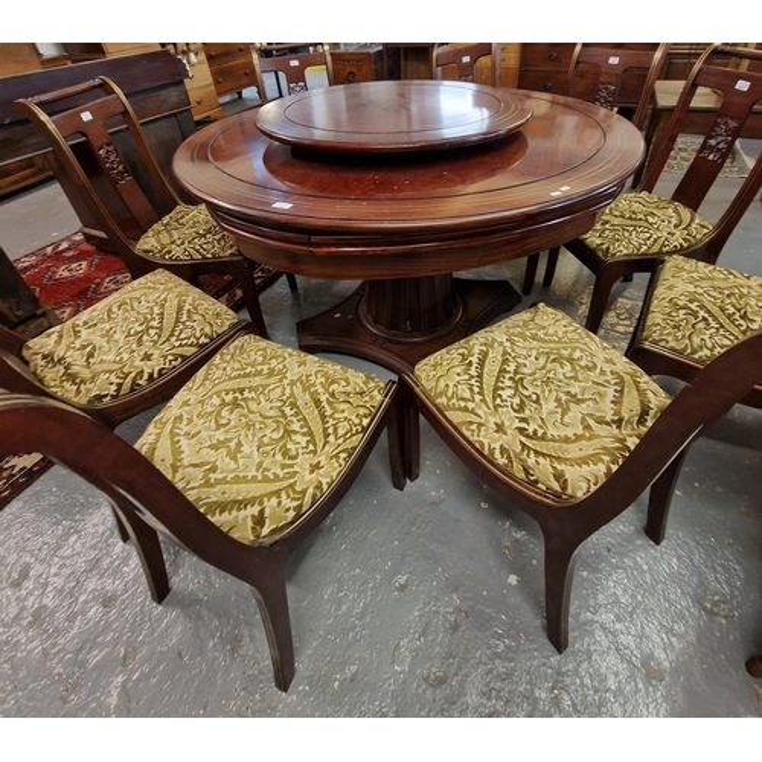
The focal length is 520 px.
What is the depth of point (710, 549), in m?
1.209
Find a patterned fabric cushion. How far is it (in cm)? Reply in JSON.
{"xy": [546, 398], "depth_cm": 101.1}
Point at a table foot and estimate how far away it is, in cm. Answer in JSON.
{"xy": [401, 345], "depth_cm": 171.2}
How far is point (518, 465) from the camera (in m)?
0.937
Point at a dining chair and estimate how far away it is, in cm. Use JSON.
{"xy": [130, 189], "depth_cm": 161.0}
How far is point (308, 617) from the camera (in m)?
1.152
